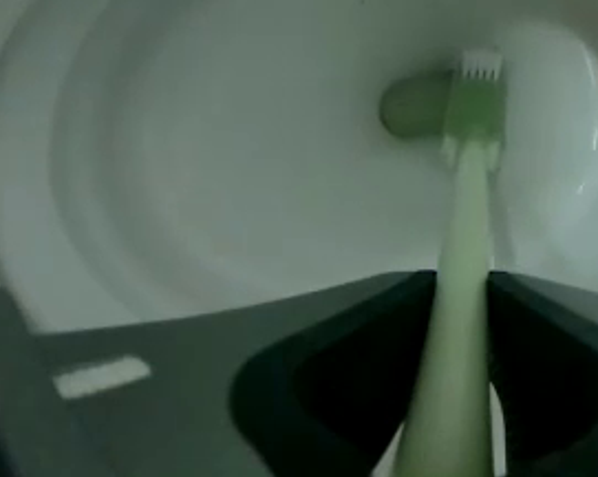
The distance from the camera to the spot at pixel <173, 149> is 9 in.
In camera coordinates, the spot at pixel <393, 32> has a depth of 9 in.
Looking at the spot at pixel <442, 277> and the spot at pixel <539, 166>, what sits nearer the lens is the spot at pixel <442, 277>.
